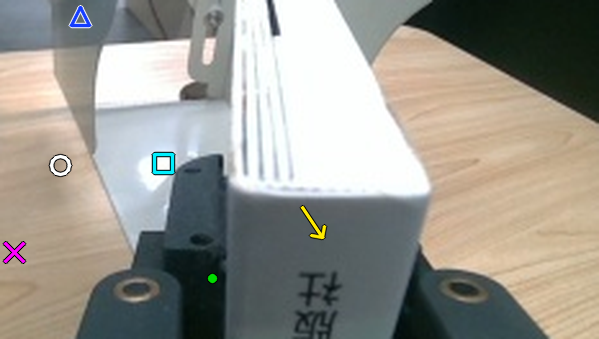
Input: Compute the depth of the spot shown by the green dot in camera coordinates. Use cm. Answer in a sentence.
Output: Relative to the camera, the spot shown by the green dot sits at a depth of 7.9 centimeters.
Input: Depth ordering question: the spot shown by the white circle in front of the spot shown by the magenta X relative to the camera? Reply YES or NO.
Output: NO
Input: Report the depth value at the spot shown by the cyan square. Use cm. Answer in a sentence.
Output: The camera's distance to the spot shown by the cyan square comes out to 25.8 centimeters.
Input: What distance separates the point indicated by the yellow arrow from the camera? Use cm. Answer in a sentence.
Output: The camera sees the point indicated by the yellow arrow at a depth of 5.8 centimeters.
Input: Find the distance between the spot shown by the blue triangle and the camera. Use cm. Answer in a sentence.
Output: Measured from the camera, the spot shown by the blue triangle is 20.3 centimeters away.
